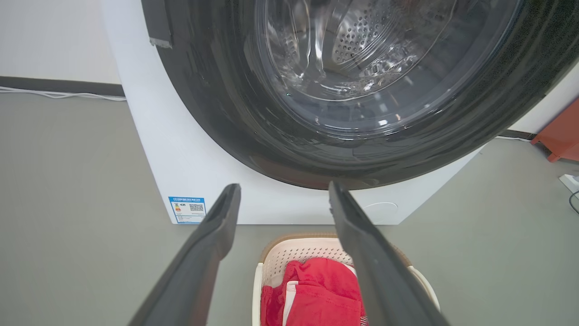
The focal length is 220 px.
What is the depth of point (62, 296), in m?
0.415
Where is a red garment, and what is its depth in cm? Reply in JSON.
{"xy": [326, 304], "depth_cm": 39.7}
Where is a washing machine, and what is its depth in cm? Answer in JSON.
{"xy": [294, 94], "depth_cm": 32.0}
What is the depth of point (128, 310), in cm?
41.9
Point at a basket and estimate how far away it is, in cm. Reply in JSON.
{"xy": [296, 247], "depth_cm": 45.2}
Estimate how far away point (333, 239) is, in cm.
44.4
